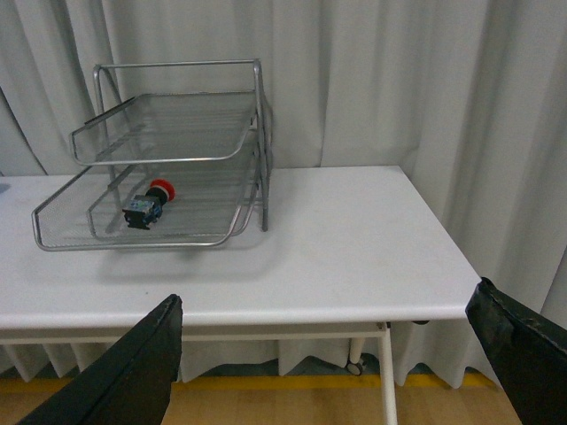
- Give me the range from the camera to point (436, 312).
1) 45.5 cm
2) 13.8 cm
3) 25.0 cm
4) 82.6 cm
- 1
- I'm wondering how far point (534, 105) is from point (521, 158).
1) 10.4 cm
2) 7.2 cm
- 1
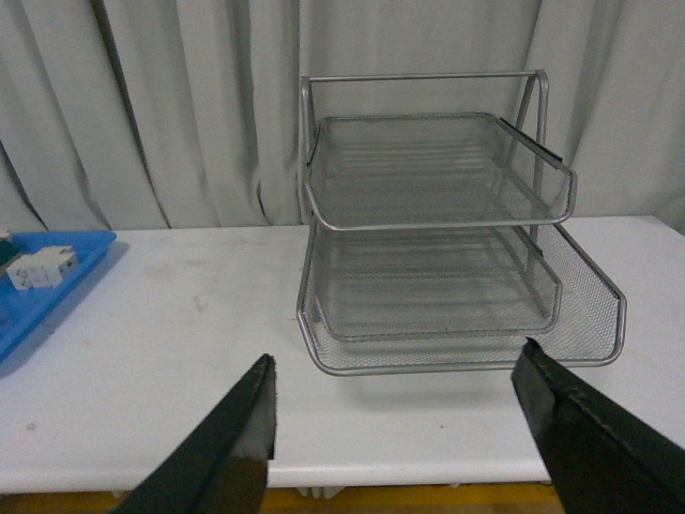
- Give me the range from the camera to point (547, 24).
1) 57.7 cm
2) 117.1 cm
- 1
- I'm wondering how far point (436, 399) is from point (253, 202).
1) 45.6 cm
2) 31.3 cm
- 1
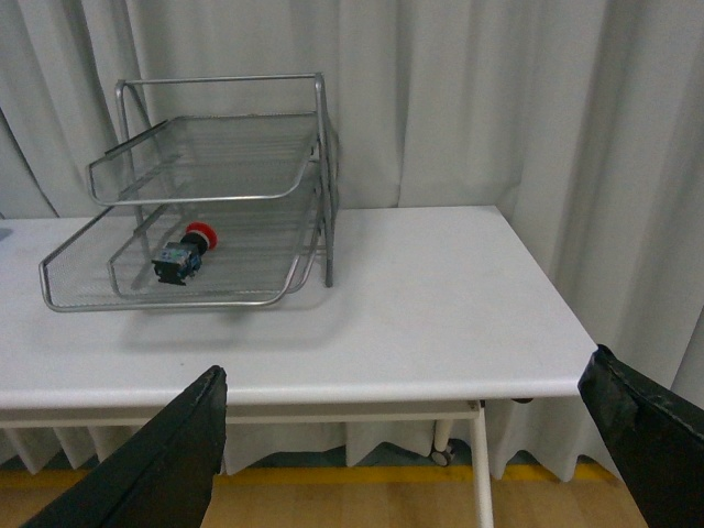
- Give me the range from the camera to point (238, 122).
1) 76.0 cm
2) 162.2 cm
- 1
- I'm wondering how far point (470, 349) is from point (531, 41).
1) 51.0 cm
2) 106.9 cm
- 1
